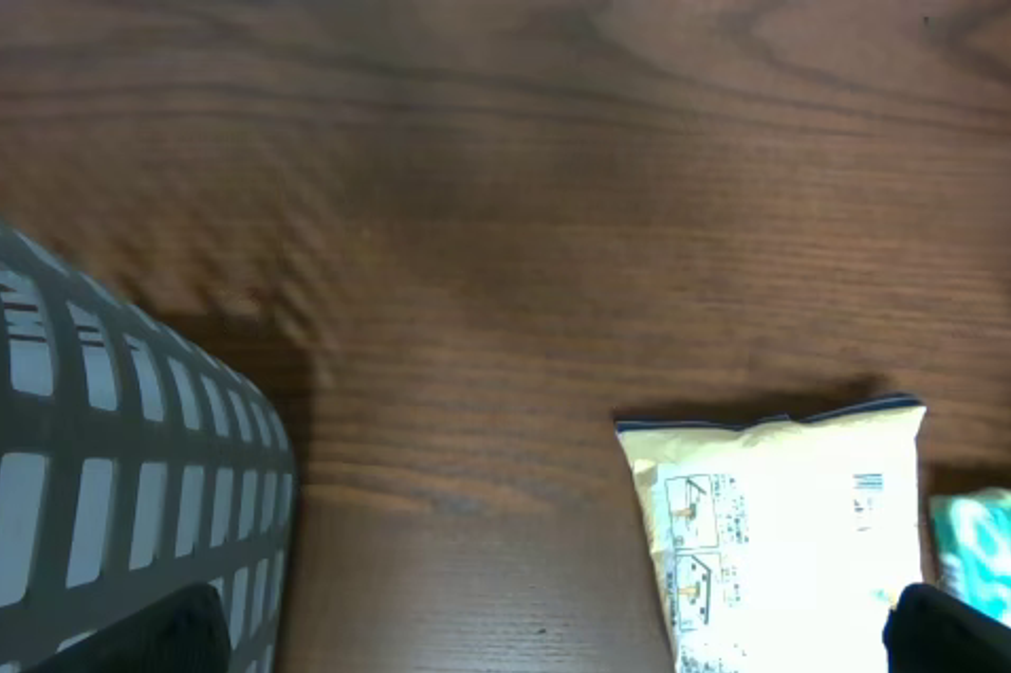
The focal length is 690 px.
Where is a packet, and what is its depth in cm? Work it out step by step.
Position in the image: (779, 498)
Edge pixels: (656, 578), (921, 578)
Size in the image = 921 - 656 = 265 px
Real size ≈ 11.4 cm
Distance from the camera = focal length × real size / size in the image = 690 × 11.4 / 265 = 29.7 cm
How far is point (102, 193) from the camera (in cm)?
34.9
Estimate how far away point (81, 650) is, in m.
0.075
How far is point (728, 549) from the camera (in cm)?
28.3
